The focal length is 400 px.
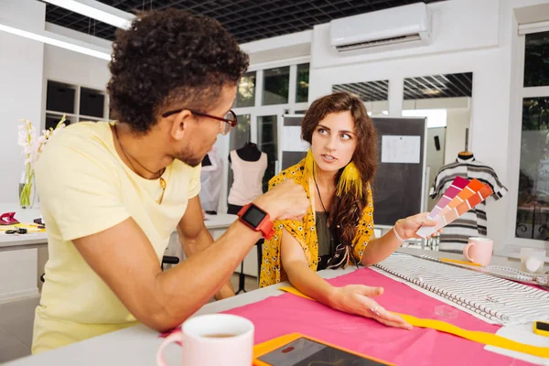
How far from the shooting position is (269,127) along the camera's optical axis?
637cm

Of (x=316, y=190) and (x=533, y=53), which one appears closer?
(x=316, y=190)

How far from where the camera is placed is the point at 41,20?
16.9 feet

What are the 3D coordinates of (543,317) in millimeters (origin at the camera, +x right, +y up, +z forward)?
(655, -329, 979)

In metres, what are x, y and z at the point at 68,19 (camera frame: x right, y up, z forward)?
(-3.06, 2.43, 5.97)

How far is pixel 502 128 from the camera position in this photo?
12.8ft

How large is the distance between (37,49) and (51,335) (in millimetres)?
5300

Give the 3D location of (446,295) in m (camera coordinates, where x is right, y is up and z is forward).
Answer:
(0.48, -0.31, 1.11)

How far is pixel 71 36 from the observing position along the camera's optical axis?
6.20 m

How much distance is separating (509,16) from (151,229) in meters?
4.21

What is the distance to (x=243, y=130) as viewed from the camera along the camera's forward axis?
669 cm

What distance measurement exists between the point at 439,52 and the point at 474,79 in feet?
1.51

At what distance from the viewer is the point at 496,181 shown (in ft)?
12.5

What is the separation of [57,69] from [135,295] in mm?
6102

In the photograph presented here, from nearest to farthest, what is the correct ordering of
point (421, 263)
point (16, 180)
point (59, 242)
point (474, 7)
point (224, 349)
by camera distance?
point (224, 349)
point (59, 242)
point (421, 263)
point (474, 7)
point (16, 180)

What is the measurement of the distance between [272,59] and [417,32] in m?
2.55

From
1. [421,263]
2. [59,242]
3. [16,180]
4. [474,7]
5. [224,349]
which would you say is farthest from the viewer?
[16,180]

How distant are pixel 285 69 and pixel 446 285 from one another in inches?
215

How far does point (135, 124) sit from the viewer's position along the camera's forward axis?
3.21 ft

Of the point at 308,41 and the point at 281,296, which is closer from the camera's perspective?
the point at 281,296

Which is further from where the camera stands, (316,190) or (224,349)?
(316,190)

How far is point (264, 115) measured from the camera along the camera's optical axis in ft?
21.0

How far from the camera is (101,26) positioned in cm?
627
